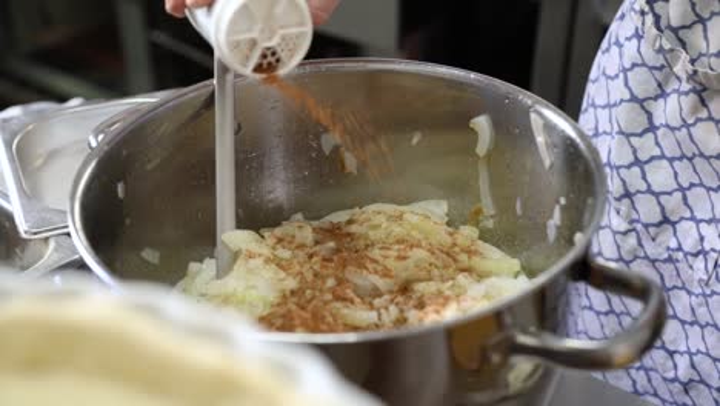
the stirring utensil @ [225, 163] distance from viewpoint (inches) ... 38.3
the pot handle @ [608, 346] distance to camera (inches) ... 29.8
estimated depth of the pot interior @ [308, 180] (inches) ... 42.6
measured distance the stirring utensil @ [225, 163] to the pot interior @ [308, 180] (inches) ... 4.8
point [40, 119]–the pot handle @ [608, 346] distance (inches) ... 24.0
point [696, 49] depth estimate (inches) ... 41.7
nearer to lens (point [708, 251] / point [570, 191]) ... point [570, 191]
